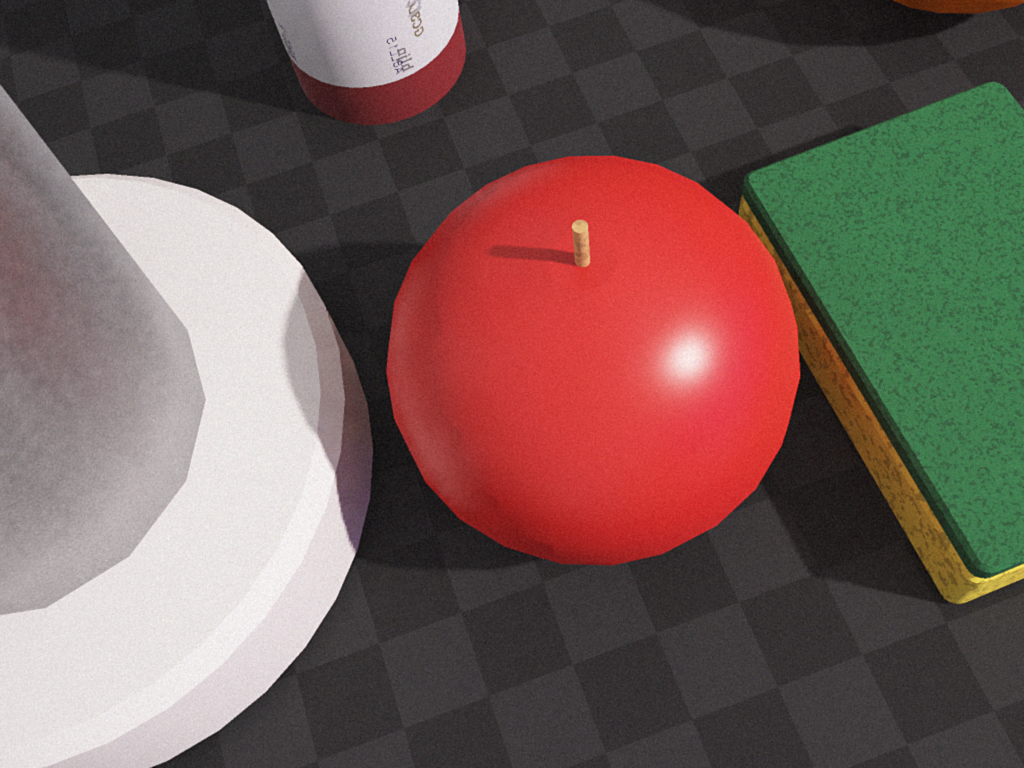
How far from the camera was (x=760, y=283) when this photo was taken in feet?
0.620

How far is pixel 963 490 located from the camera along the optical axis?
20.6cm

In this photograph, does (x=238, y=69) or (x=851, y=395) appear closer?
(x=851, y=395)

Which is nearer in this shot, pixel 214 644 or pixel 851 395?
pixel 214 644

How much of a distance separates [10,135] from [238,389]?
3.00 inches

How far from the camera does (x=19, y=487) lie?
6.76 inches

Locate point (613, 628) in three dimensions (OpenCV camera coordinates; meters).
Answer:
(0.021, 0.051, 0.227)

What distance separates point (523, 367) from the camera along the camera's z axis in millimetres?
178

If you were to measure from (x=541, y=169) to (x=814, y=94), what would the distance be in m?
0.117

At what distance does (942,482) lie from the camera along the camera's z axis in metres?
0.207

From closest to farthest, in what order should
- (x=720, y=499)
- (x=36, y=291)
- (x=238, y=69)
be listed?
(x=36, y=291) < (x=720, y=499) < (x=238, y=69)

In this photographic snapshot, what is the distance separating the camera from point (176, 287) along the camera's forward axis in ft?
0.766

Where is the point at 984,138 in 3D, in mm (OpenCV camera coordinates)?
(105, -55, 241)

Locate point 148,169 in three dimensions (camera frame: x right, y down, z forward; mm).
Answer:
(-99, -58, 294)

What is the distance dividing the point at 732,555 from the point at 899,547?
0.035 metres

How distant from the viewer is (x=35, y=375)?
0.534 ft

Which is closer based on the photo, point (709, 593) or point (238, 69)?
point (709, 593)

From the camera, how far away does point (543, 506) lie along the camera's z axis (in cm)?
18.5

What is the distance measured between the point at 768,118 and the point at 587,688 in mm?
153

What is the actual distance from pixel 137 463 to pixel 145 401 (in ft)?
0.038

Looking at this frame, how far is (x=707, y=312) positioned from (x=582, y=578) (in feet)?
0.253

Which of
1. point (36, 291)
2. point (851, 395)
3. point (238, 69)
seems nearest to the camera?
point (36, 291)

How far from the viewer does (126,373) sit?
0.613 ft
